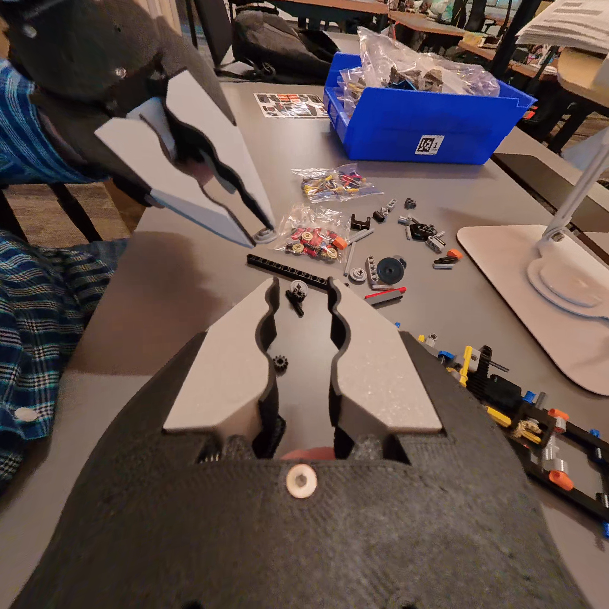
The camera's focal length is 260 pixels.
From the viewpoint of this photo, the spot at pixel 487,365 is 21 centimeters away.
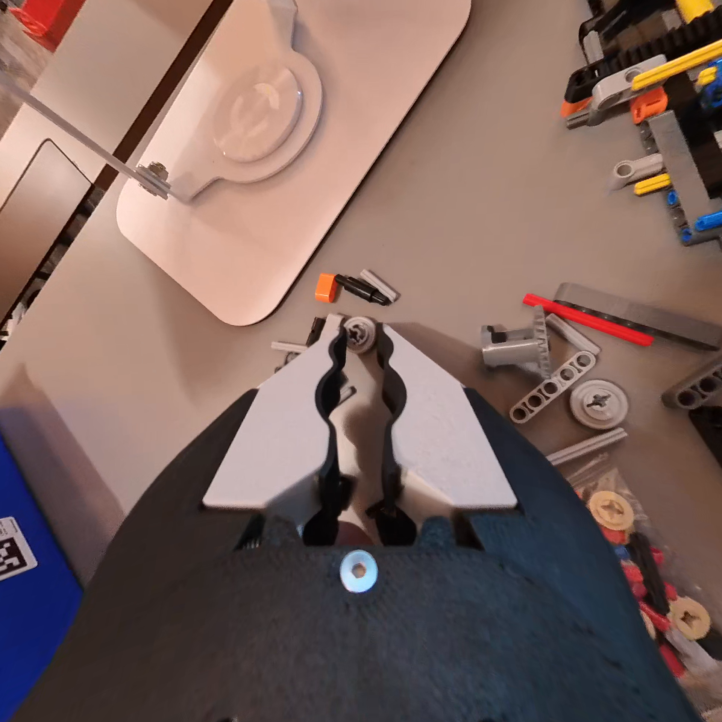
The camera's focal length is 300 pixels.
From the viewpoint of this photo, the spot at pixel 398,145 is 16 centimeters away.
